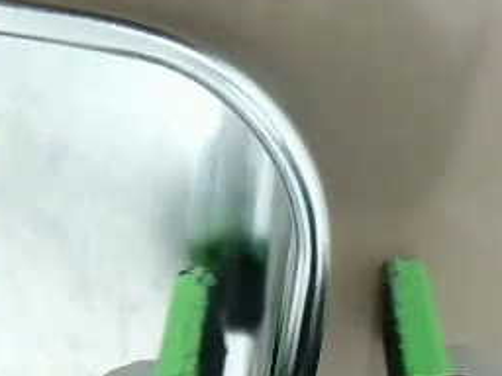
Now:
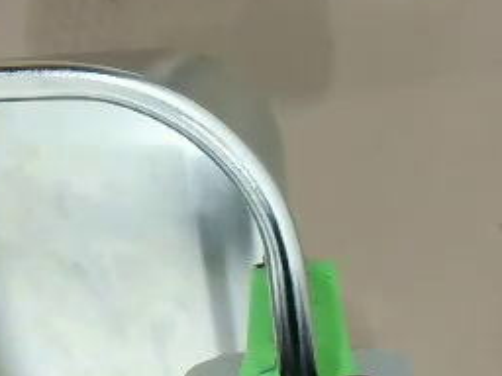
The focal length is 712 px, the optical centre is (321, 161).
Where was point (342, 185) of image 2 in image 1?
out of view
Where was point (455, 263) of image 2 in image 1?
out of view
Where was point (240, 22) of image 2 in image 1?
[385, 65]
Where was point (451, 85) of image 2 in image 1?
out of view
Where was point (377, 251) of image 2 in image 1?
out of view
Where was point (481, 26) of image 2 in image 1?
out of view
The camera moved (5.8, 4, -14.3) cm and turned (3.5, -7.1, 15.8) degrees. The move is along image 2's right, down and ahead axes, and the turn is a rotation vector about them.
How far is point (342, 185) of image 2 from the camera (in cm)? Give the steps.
Same point in image 1: out of view, so can't triangulate
Depth: about 29.6 cm
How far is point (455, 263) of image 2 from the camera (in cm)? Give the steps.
Same point in image 1: out of view, so can't triangulate
Depth: about 30.1 cm
